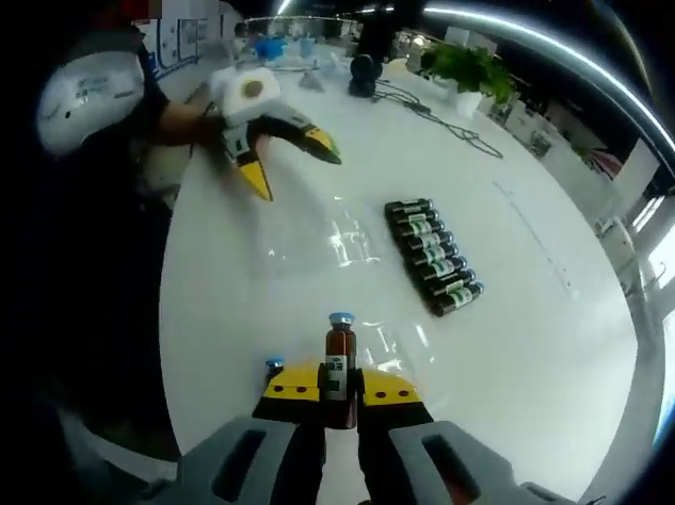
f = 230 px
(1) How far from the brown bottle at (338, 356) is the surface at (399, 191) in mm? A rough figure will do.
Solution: About 256 millimeters.
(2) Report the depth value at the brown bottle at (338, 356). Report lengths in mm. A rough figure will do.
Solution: The brown bottle at (338, 356) sits about 106 millimeters away.
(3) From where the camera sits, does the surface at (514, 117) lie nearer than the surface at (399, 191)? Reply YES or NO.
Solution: NO.
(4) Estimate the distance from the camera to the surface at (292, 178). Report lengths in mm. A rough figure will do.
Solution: Estimated at 290 millimeters.
